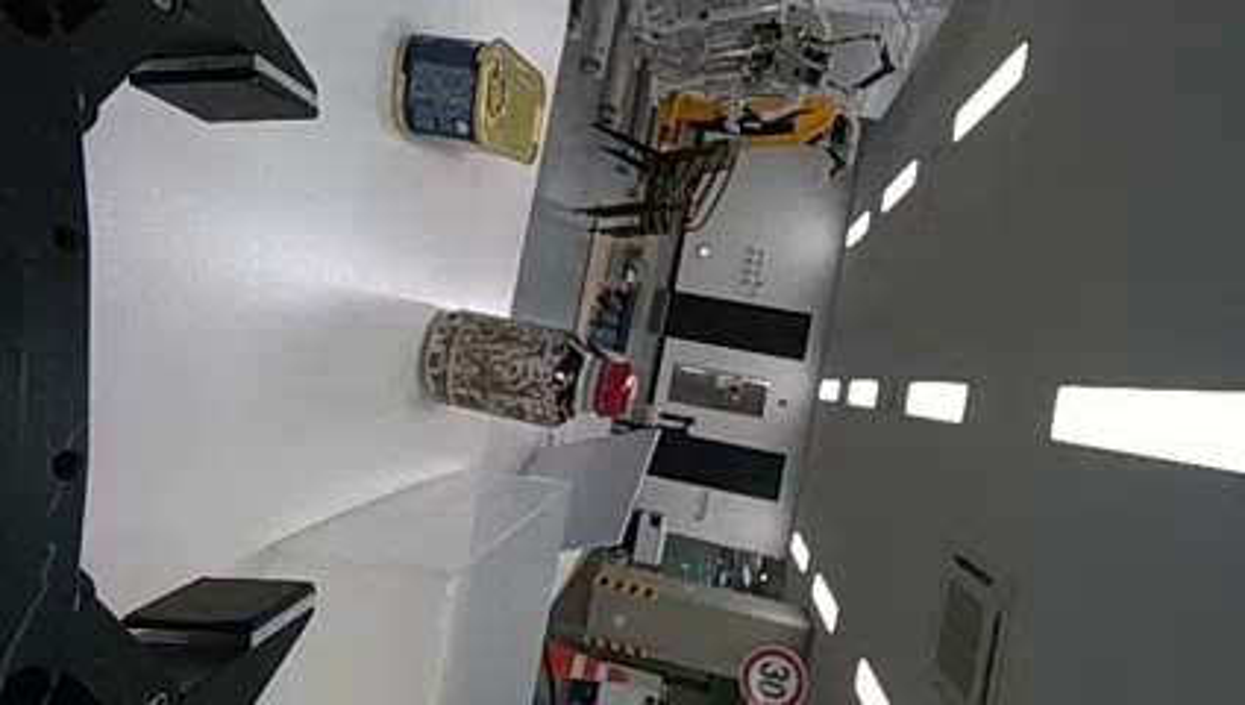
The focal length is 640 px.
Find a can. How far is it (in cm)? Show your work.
Position in the image: (474, 95)
Opposite edges: (467, 140), (476, 41)
Size in the image = sqrt((476 - 467)**2 + (140 - 41)**2) = 99 px
True size ~ 4.8 cm
Depth = focal length * true size / size in the image = 640 * 4.8 / 99 = 31.0 cm
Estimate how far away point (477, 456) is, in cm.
55.1
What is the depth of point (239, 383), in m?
0.26
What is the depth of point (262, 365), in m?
0.27
